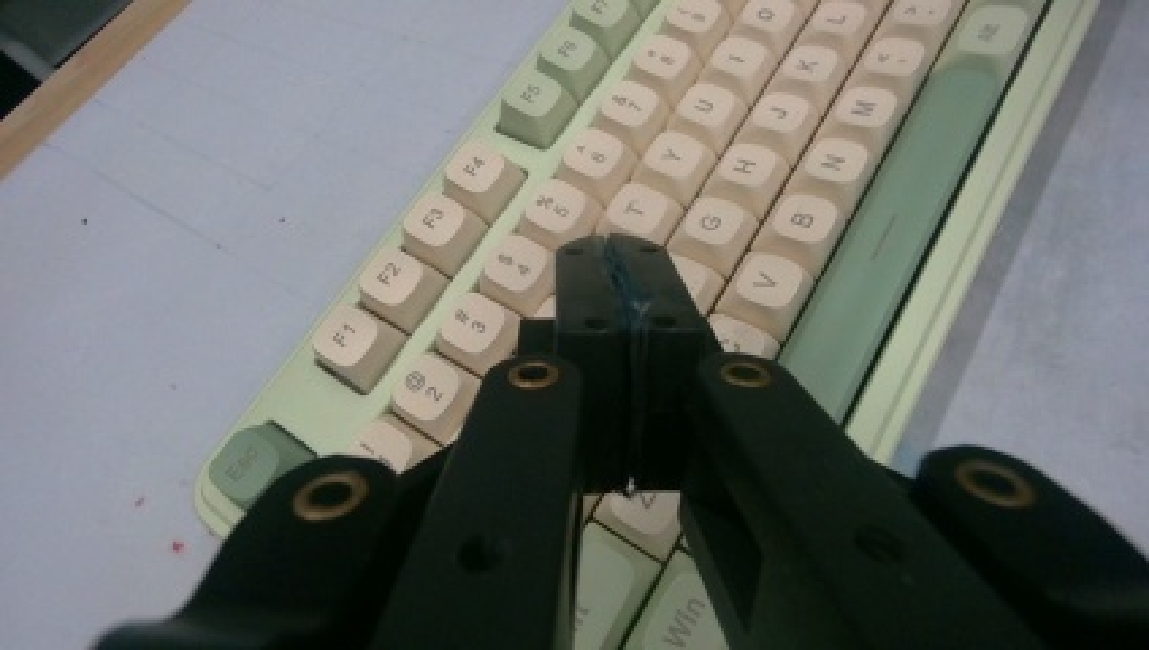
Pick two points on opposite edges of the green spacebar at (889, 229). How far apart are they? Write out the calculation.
Real span ≈ 1.7 cm
Endpoints: (858, 214), (926, 248)
Apparent span = sqrt((926 - 858)^2 + (248 - 214)^2) = 76 px
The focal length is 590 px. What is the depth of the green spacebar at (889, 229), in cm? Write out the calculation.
Depth = focal length * real span / apparent span = 590 * 1.7 / 76 = 13.2 cm
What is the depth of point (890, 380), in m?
0.128
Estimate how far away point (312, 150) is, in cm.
24.1
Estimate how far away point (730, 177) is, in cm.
15.0
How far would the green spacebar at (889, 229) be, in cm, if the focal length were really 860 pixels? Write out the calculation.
Depth = focal length * real span / apparent span = 860 * 1.7 / 76 = 19.2 cm
